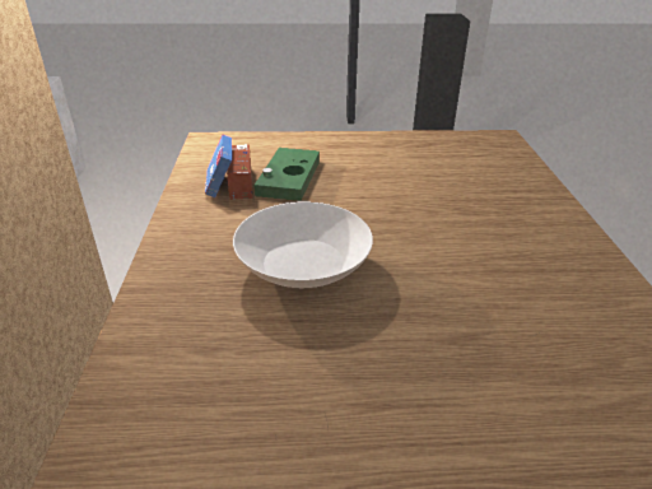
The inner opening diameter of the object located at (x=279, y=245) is 19 cm.
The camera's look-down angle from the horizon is 35°.
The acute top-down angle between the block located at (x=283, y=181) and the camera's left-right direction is 79°.
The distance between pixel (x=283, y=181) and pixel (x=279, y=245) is 18 cm.
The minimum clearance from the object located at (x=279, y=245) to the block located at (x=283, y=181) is 10 cm.
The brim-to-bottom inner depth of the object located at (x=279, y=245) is 4 cm.
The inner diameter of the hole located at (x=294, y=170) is 4 cm.
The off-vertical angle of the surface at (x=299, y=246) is 89°.
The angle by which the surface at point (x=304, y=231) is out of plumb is 51°.
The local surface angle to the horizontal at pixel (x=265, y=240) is 40°.
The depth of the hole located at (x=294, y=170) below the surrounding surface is 2 cm.
